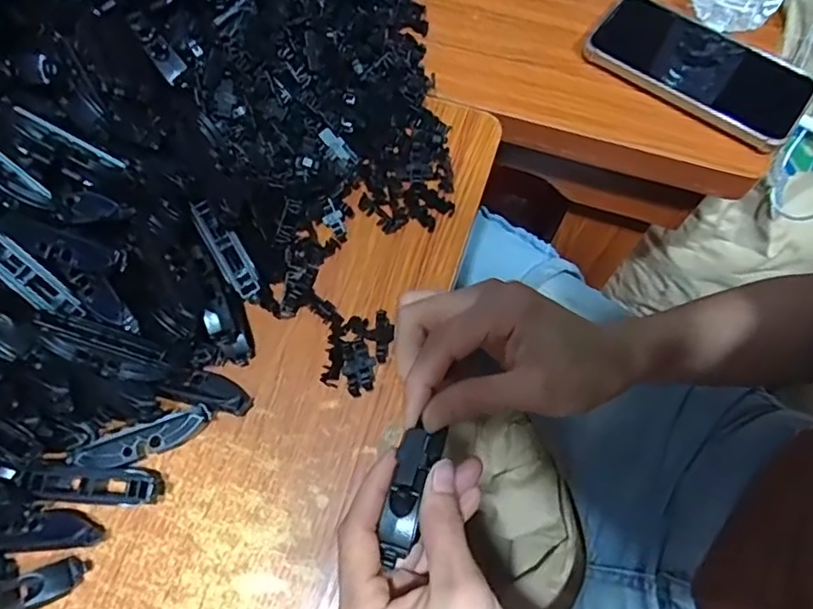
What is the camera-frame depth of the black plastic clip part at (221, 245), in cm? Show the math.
Opposite edges: (199, 202), (255, 300)
Actual size parallel to the image plane ≈ 7.1 cm
Size in the image = √((255 − 199)² + (300 − 202)²) = 113 px
Focal length ≈ 580 px
Depth = focal length × actual size / size in the image = 580 × 7.1 / 113 = 36.4 cm
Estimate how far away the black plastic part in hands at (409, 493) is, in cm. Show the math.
Opposite edges: (426, 431), (385, 569)
Actual size parallel to the image plane ≈ 6.3 cm
Size in the image = √((426 − 385)² + (569 − 431)²) = 144 px
Depth = focal length × actual size / size in the image = 580 × 6.3 / 144 = 25.4 cm
